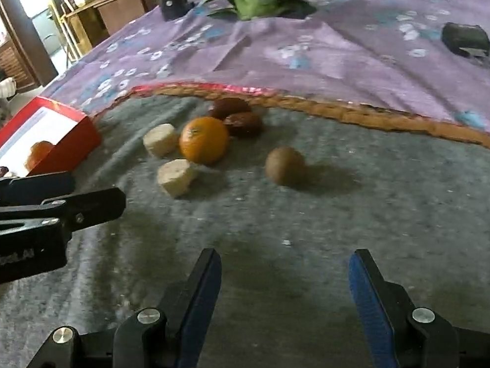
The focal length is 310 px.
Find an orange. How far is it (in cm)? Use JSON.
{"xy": [204, 137], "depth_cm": 19.6}
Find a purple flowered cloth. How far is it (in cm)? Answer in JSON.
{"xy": [311, 57], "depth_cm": 27.8}
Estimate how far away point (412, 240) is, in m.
0.149
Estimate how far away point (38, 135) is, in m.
0.307
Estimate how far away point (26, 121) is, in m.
0.355
